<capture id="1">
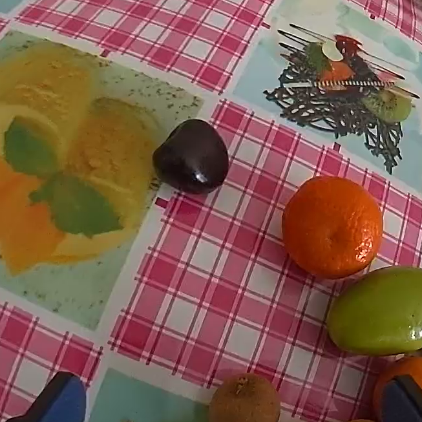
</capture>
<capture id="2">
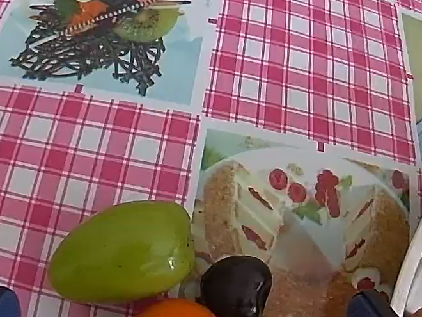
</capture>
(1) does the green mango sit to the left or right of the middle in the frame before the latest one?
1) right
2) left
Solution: 1)
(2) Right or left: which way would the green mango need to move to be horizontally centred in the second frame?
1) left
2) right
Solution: 2)
